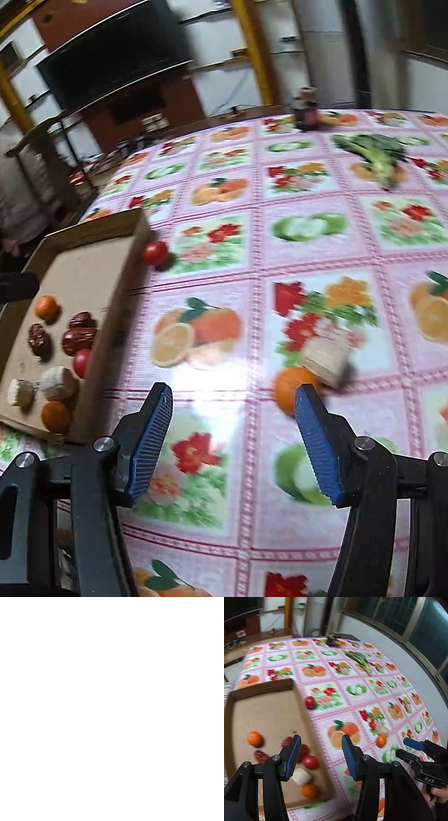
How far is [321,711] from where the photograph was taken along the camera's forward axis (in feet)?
0.940

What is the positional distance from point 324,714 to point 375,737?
0.163 meters

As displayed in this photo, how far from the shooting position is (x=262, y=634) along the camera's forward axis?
130.5cm

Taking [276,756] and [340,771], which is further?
[340,771]

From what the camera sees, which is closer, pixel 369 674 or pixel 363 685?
pixel 363 685

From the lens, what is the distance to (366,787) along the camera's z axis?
0.051 metres

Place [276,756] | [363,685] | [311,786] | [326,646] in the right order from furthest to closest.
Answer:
[326,646] → [363,685] → [311,786] → [276,756]

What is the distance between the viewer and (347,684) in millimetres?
373

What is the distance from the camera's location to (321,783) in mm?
189

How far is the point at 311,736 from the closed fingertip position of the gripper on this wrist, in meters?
0.102

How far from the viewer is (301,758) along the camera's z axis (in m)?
0.190

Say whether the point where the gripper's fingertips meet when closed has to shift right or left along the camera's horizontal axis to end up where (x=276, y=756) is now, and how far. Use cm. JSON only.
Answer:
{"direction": "left", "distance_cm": 2.9}

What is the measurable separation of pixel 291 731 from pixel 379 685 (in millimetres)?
390

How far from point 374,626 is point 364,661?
1.340 m

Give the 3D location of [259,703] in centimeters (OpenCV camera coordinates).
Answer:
(-20.6, -1.7, 23.4)

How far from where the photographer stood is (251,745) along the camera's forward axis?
0.161 metres

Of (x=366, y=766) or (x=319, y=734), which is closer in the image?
(x=366, y=766)

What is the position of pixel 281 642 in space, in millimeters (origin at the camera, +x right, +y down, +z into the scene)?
(-279, -366, 434)

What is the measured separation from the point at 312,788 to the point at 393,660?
156.5 cm

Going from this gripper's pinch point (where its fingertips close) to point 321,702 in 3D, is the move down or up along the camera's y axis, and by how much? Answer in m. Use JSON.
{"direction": "up", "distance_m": 0.056}

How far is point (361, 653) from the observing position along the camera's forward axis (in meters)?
0.549

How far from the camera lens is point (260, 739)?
17.6 cm

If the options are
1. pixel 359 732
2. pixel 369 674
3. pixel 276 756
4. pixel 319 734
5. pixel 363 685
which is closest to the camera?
pixel 276 756

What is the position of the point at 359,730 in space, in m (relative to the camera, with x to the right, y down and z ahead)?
(0.065, 0.060, 0.288)

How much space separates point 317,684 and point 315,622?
91.69 inches

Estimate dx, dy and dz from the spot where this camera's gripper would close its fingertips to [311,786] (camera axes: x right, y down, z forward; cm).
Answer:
(-2.3, 11.4, 3.4)

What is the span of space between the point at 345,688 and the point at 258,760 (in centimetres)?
32.6
